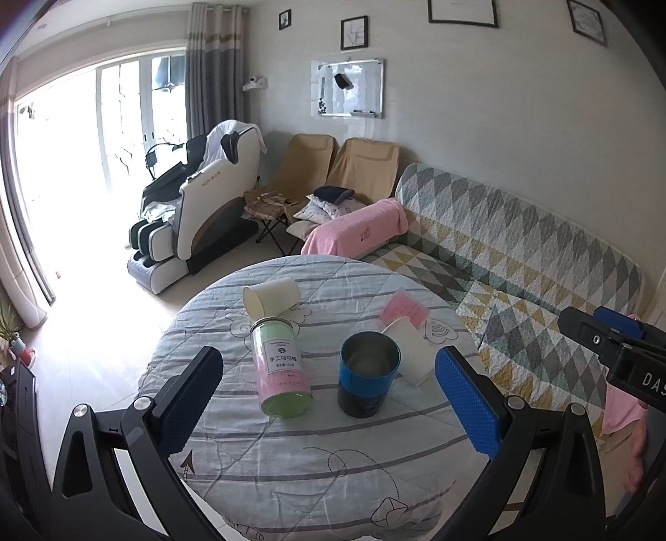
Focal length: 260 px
Operator: does the surface at (218, 252) sit further than 3 meters away from the lens
(1) Yes (2) No
Robot: (2) No
Operator: The surface at (178, 256) or the surface at (243, 340): which one is nearer the camera?
(1) the surface at (178, 256) (2) the surface at (243, 340)
Robot: (2) the surface at (243, 340)
Operator: Hey, which is nearer the camera, the surface at (175, 439) or the surface at (182, 162)?
(1) the surface at (182, 162) (2) the surface at (175, 439)
Robot: (2) the surface at (175, 439)
Operator: Quick one: the surface at (231, 107) nearer the lens than the surface at (477, 204)?
(1) Yes (2) No
Robot: (2) No
Operator: What's the length of the vector from the surface at (178, 256) to the surface at (182, 162)?
(1) 1.0 meters (2) 0.5 meters
Robot: (1) 1.0 meters
Operator: distance from the surface at (477, 204) to the surface at (243, 340)?
(1) 0.7 meters (2) 0.2 meters (3) 1.3 meters (4) 0.4 meters
Robot: (3) 1.3 meters
